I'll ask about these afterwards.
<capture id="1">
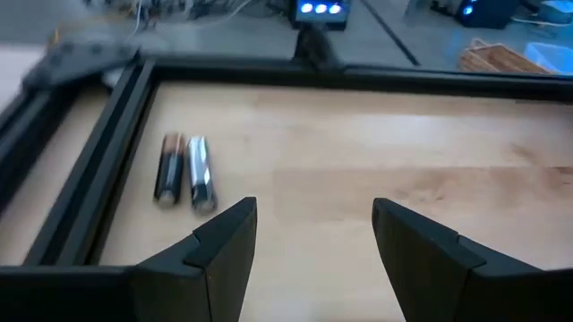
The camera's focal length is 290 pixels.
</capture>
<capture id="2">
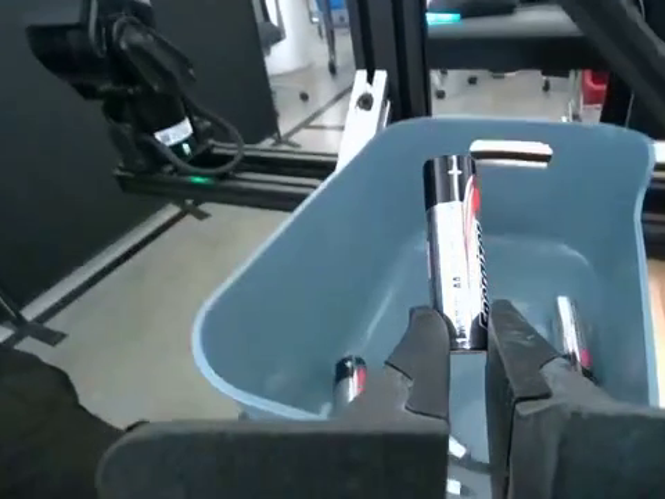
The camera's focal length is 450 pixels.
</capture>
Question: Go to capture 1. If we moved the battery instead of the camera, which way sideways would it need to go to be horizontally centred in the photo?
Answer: right

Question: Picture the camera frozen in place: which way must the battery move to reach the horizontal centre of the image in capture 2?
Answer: left

